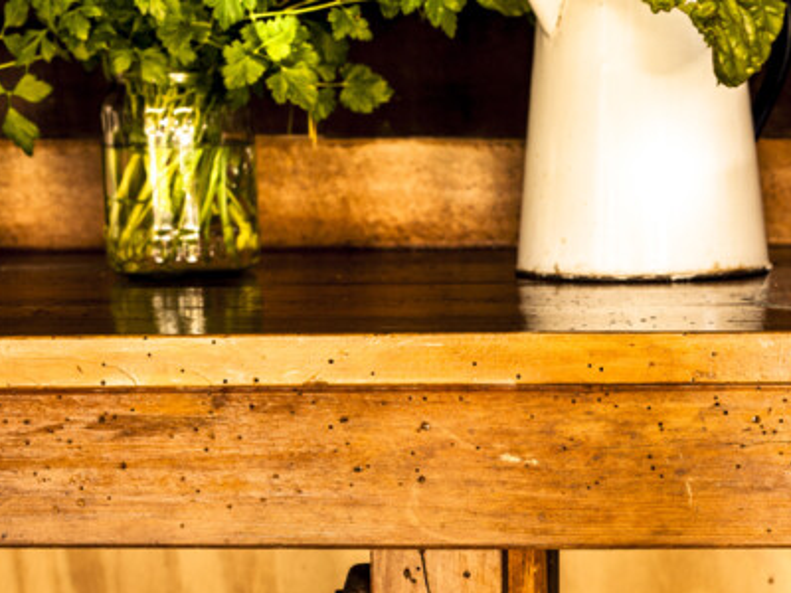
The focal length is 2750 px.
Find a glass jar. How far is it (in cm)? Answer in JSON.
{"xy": [178, 180], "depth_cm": 192.6}
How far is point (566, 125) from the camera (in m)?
1.901
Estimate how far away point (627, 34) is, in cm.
187.7
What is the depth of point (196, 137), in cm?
192.8
